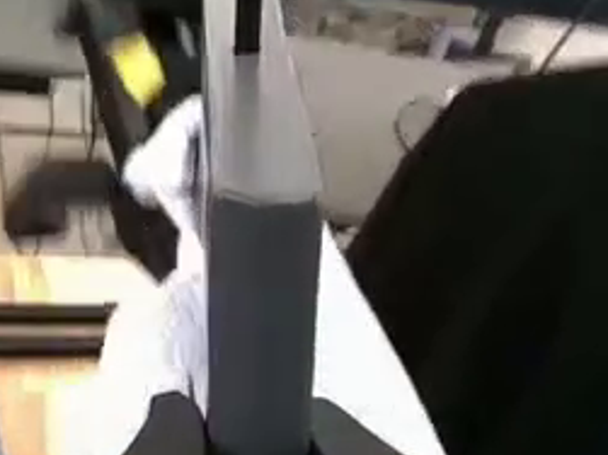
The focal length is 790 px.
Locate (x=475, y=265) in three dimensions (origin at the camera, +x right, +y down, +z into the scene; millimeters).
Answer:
(107, 25, 522)

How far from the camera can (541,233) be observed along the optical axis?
0.483 meters

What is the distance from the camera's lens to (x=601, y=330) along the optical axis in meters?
0.451

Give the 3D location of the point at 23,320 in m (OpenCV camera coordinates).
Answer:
(-0.324, 0.106, 0.861)

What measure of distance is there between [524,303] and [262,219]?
1.431ft

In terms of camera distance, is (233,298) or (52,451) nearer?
(233,298)

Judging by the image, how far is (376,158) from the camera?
41.93 inches

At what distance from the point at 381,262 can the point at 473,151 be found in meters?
0.125

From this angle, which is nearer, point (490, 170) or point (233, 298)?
point (233, 298)

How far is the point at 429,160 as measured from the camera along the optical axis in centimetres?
56.6

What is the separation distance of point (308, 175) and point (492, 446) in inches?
18.40

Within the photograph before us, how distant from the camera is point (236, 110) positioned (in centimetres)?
9.1

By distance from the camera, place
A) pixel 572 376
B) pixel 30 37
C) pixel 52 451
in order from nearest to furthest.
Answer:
pixel 572 376 → pixel 52 451 → pixel 30 37

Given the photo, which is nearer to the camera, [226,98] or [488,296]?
[226,98]

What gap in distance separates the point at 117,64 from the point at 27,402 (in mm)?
480

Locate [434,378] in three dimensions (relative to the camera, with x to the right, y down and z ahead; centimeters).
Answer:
(8.7, 10.4, 54.6)

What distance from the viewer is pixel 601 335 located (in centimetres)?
45.1

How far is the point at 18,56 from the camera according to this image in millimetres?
1033

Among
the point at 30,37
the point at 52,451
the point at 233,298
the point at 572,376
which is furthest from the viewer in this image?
the point at 30,37

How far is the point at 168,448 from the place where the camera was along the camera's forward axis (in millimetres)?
81

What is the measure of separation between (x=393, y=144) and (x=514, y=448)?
67.2cm

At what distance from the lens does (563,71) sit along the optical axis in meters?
0.479

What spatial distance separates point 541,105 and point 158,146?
0.744 ft
